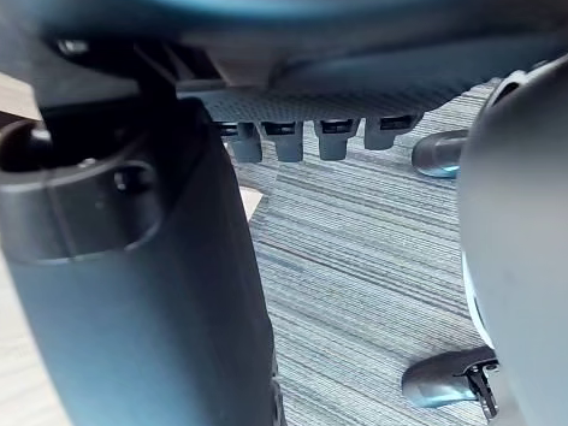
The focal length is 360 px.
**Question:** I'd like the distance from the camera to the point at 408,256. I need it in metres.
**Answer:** 0.58 m.

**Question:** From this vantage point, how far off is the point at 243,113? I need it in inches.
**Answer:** 3 in.

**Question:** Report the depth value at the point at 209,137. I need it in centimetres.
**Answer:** 7 cm.

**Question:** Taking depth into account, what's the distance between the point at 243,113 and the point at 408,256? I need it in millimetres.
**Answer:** 557 mm.

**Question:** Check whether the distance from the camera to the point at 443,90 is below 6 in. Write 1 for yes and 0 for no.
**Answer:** 1

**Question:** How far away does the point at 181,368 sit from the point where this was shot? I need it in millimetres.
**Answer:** 62 mm.

